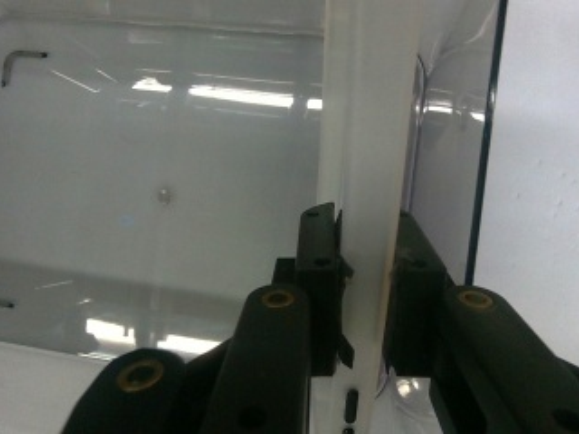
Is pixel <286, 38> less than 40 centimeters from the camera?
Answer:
yes
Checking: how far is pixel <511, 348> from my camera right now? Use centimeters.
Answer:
5.8
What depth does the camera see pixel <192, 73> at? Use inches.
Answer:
7.5
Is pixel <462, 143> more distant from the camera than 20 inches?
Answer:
no
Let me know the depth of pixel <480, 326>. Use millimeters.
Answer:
64
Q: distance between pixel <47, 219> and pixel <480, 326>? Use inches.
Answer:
8.1
